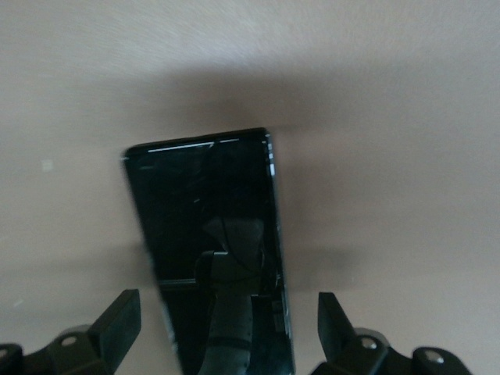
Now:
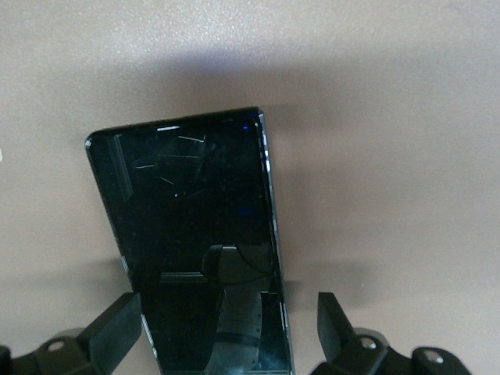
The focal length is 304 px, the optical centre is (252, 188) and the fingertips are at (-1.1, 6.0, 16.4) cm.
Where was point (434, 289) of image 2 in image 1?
[423, 272]
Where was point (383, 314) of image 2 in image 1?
[373, 296]
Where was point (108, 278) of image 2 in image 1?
[128, 261]
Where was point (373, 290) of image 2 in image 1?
[364, 274]
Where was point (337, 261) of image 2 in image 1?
[330, 247]
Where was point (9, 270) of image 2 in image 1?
[40, 255]
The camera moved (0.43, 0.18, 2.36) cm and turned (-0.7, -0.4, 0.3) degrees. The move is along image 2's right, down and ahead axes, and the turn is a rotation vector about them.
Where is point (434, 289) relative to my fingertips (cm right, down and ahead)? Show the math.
Match in image 1: (423, 272)
Lens distortion: too large to triangulate
Depth by eye: about 15.9 cm
Right of the camera: about 9.7 cm
Down from the camera: about 5.4 cm
Offset = (right, down, depth) - fingertips = (9.7, 5.4, 15.9) - (-1.1, 6.0, 16.4) = (10.8, -0.6, -0.5) cm
Is that point where the fingertips would close? no
